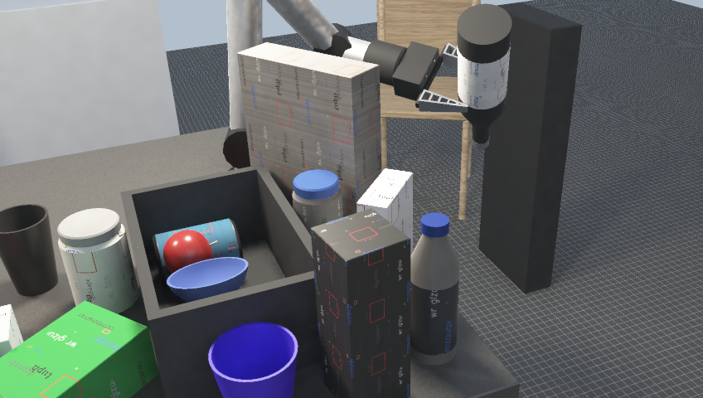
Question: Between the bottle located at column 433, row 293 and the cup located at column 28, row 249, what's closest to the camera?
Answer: bottle

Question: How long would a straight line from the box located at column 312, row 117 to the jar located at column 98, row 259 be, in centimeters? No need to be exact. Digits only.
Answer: 32

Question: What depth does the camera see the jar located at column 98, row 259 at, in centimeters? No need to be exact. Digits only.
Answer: 85

